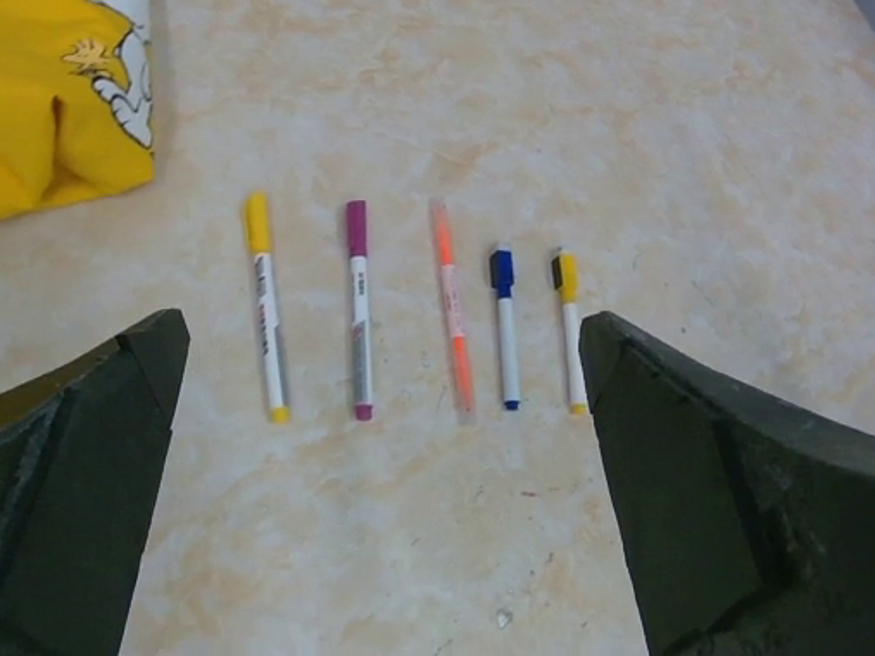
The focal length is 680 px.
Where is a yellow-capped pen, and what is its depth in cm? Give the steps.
Location: (259, 240)
Endpoints: (254, 194), (279, 422)
Span in the image = sqrt((279 - 254)**2 + (422 - 194)**2) = 229 px
Actual span ~ 13.9 cm
Distance = focal length * actual span / span in the image = 680 * 13.9 / 229 = 41.3 cm
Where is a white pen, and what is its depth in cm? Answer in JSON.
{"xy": [501, 266], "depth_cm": 44.1}
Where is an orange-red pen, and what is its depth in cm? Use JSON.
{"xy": [451, 297], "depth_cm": 42.6}
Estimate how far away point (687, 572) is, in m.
0.10
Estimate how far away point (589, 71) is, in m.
0.57
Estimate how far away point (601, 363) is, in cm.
13.6
